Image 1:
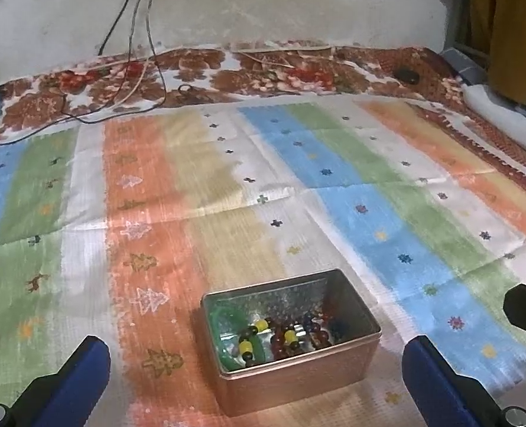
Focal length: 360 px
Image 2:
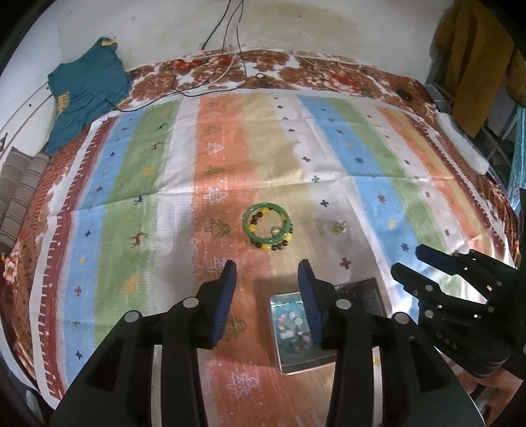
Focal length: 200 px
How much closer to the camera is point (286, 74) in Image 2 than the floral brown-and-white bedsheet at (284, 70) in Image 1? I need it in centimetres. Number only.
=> 39.6
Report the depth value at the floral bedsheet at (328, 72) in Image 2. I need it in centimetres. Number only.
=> 69.8
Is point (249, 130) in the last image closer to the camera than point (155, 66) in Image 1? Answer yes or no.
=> yes
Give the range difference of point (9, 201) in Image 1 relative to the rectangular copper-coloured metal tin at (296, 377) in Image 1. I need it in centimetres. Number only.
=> 23.6
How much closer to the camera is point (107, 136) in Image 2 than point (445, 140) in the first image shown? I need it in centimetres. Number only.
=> 41.6
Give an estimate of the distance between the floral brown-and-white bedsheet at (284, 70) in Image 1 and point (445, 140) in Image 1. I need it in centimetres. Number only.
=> 51.8
